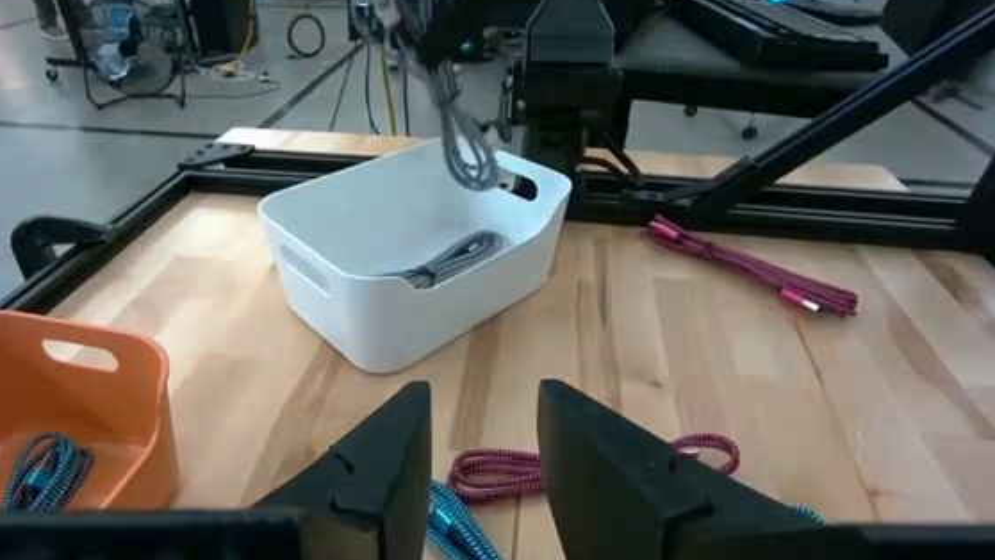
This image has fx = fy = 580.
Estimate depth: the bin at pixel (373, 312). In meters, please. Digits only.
0.340

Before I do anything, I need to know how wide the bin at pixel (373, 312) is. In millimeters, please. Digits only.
207

